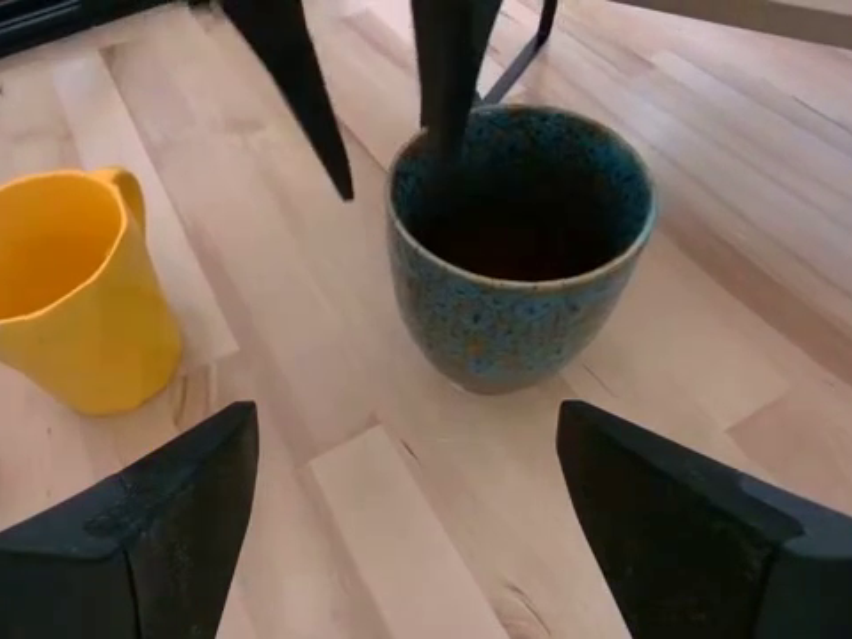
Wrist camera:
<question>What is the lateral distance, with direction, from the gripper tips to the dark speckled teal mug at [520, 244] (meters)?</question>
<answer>Around 0.068 m right.</answer>
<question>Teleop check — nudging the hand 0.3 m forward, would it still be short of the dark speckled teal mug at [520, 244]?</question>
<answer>no</answer>
